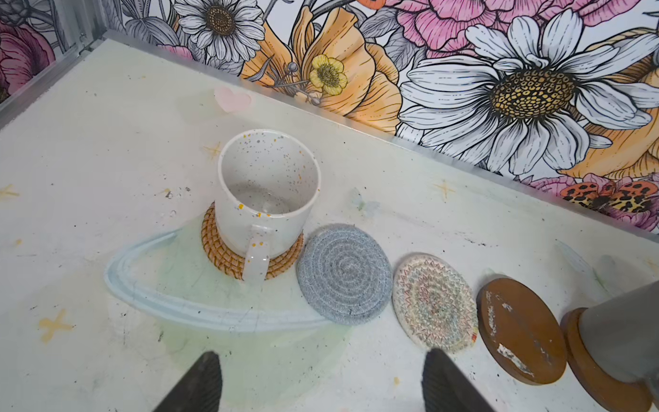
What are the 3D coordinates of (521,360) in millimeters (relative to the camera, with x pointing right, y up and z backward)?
(206, -154, -357)

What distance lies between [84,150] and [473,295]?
1.539 ft

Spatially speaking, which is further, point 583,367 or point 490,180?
point 490,180

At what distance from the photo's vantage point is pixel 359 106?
0.511 metres

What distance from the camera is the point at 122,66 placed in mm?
416

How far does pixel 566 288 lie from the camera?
1.479 ft

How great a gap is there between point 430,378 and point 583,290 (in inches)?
19.53

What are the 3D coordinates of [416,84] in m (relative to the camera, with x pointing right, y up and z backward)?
(0.128, 0.169, -0.468)

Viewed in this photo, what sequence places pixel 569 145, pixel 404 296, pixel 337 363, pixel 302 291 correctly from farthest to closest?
pixel 569 145 → pixel 404 296 → pixel 302 291 → pixel 337 363

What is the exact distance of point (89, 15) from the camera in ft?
1.447

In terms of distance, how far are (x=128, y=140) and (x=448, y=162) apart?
466 millimetres

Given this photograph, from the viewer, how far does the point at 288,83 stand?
1.646 ft

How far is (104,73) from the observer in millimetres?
401

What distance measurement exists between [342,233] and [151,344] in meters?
0.211

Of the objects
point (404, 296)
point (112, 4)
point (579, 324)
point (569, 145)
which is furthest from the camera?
point (569, 145)

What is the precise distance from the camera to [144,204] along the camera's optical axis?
328 millimetres

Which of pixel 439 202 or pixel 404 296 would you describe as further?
pixel 439 202

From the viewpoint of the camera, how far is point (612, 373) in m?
0.372

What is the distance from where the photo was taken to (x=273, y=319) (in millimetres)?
309

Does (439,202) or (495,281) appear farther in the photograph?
(439,202)

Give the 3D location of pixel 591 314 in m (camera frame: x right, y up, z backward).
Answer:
(0.318, -0.122, -0.400)

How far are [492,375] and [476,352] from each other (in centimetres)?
2.4

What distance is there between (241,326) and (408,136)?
0.388m
